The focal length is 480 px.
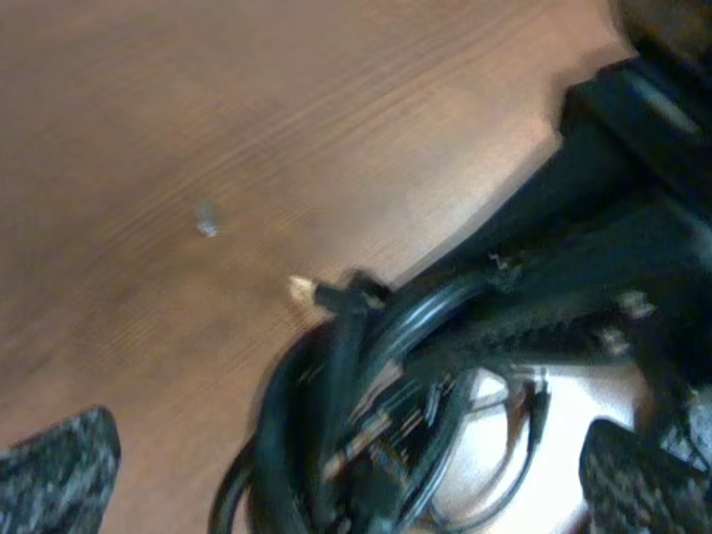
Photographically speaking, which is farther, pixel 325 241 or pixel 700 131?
pixel 325 241

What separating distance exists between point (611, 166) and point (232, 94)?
0.244 m

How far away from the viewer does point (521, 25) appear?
399mm

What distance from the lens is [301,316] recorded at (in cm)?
29.6

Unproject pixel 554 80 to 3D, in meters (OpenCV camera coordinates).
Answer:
(0.167, -0.157, 0.403)

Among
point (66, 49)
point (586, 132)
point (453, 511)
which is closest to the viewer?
point (586, 132)

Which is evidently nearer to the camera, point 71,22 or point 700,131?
point 700,131

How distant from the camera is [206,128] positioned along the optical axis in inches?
11.52

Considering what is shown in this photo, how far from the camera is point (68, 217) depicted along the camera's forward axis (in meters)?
0.259

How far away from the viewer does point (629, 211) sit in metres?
0.112

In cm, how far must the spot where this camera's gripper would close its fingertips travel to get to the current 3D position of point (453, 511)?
25.7

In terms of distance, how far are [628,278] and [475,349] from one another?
0.043 meters

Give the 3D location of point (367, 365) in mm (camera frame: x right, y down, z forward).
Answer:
(3, 25, 125)

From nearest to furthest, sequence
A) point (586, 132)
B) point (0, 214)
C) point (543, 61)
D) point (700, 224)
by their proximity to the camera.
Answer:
point (700, 224)
point (586, 132)
point (0, 214)
point (543, 61)

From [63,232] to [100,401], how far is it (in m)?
0.092

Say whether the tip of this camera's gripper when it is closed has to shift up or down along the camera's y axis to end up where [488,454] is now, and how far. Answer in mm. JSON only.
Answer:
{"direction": "down", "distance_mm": 94}

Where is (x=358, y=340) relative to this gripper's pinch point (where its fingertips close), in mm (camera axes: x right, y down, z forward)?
(1, -15, 28)

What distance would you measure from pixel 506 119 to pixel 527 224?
28.5 cm

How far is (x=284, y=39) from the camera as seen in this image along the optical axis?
1.050 ft

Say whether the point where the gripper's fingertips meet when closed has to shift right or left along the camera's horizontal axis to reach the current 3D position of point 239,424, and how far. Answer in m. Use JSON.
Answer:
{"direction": "left", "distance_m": 0.066}

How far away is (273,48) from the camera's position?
316mm

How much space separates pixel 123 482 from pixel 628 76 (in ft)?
0.922

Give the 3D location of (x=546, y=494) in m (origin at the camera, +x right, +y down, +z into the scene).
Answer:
(0.135, 0.162, 0.338)

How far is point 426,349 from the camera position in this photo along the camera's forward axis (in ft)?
0.427

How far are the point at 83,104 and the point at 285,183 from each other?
12.0cm

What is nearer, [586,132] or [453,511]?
[586,132]

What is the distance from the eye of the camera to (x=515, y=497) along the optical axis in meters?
0.328
